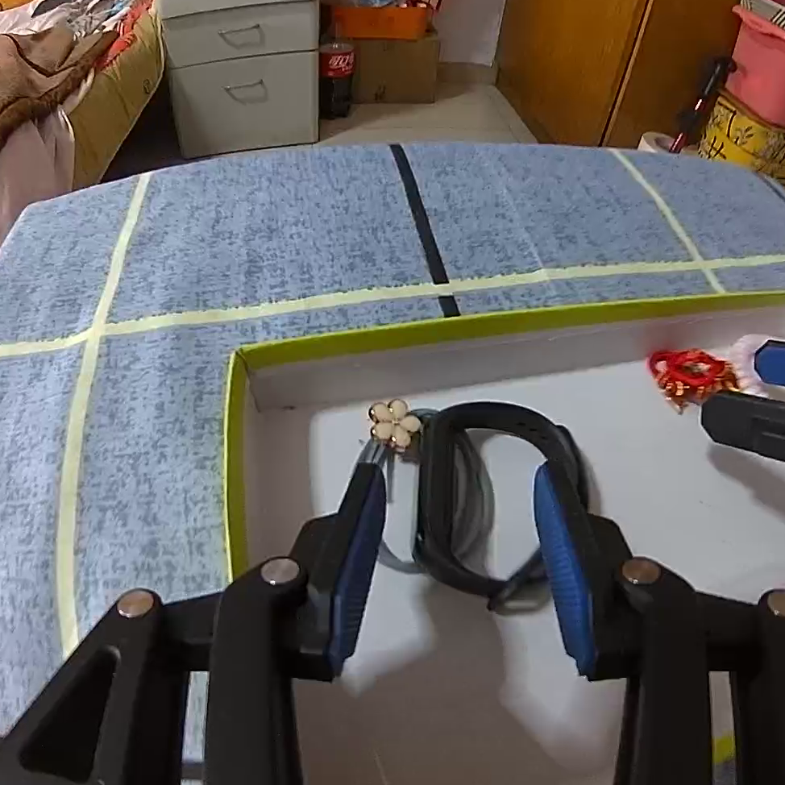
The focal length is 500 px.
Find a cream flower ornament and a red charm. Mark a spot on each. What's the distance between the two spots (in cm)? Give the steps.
Cream flower ornament: pixel (394, 425), depth ≈ 15.1 cm
Red charm: pixel (686, 378), depth ≈ 18.5 cm
Gap across the image ≈ 11.3 cm
Depth gap = 18.5 - 15.1 = 3.4 cm
Straight-line distance = √(gap across the image² + depth gap²) = √(11.3² + 3.4²) = 11.8 cm
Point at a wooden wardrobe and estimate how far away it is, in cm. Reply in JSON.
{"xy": [587, 47], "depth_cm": 96.3}
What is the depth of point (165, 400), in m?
0.160
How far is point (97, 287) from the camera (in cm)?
18.7
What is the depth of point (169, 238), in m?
0.212
